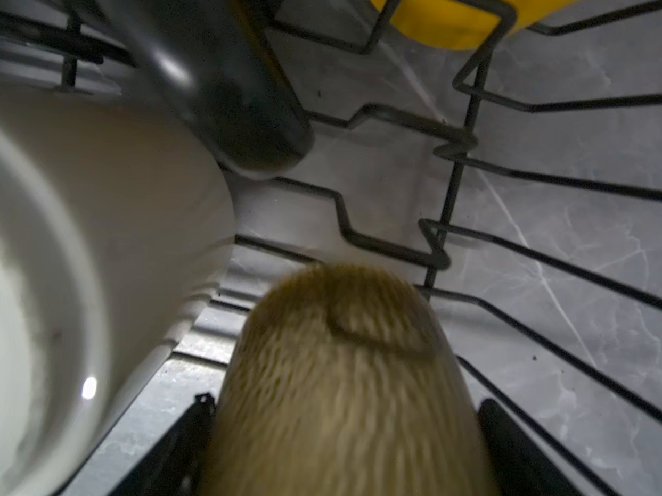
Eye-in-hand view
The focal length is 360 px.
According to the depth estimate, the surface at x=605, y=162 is 157 mm from the camera.
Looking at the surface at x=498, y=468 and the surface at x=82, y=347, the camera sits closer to the surface at x=82, y=347.
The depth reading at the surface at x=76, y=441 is 63 mm.
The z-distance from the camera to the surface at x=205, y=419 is 92 mm.
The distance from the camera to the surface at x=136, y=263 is 69 mm.
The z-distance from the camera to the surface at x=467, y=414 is 82 mm.
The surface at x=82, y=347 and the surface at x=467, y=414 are 75 mm apart.
